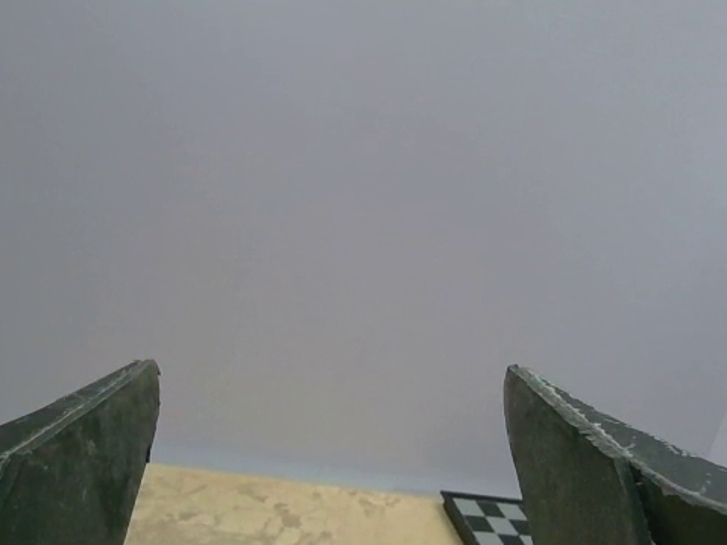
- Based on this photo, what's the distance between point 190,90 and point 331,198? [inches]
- 8.2 inches
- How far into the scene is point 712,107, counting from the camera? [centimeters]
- 83.8 centimeters
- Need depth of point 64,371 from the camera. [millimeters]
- 737 millimeters
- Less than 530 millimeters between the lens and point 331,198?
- nope
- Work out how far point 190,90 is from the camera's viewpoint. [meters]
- 0.684 meters
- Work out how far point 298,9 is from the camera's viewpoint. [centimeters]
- 68.6 centimeters
